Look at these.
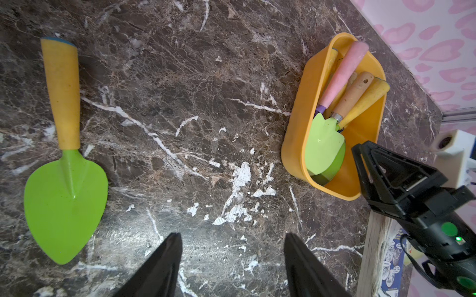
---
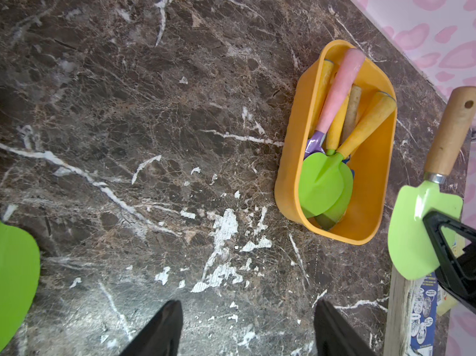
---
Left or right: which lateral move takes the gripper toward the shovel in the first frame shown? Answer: left
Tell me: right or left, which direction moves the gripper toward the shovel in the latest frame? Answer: right
